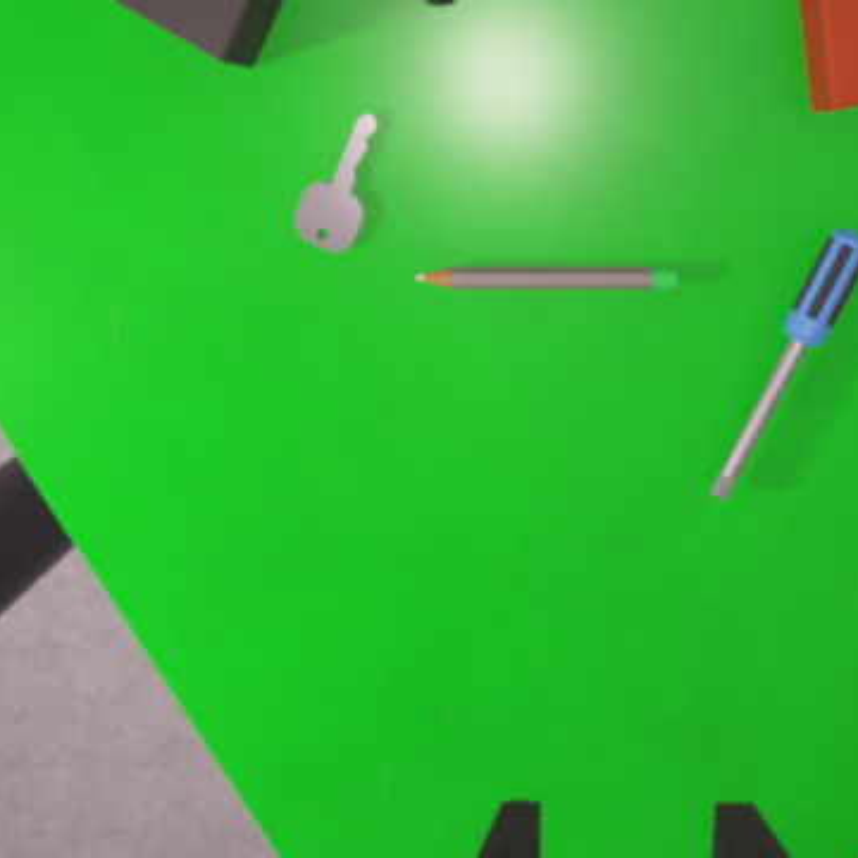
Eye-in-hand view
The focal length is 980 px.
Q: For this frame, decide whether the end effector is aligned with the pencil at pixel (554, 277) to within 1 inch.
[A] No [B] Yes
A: [A]
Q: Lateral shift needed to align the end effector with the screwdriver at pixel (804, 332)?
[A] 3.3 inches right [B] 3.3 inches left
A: [A]
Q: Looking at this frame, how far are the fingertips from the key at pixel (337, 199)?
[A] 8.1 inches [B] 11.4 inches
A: [B]
